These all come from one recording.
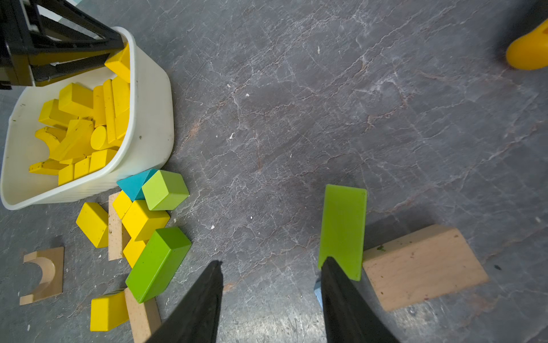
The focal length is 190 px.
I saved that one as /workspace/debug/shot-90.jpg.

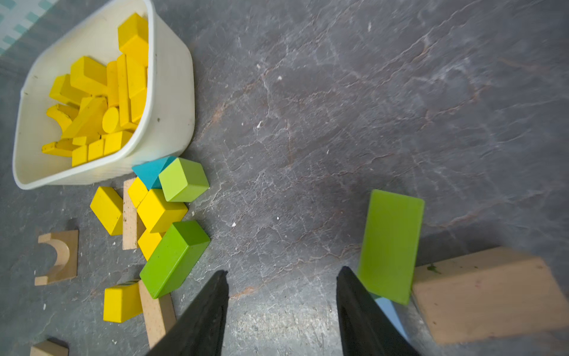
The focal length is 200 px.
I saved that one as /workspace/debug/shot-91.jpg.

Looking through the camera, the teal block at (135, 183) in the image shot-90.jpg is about 9 inches away.
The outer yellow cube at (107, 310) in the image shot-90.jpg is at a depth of 8 inches.
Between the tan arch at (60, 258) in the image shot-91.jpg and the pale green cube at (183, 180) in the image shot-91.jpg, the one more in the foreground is the pale green cube.
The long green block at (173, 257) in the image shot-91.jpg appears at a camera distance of 7 inches.
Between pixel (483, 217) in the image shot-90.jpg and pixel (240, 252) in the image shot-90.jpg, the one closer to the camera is pixel (483, 217) in the image shot-90.jpg.
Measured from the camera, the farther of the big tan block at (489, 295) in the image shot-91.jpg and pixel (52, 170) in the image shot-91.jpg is pixel (52, 170) in the image shot-91.jpg.
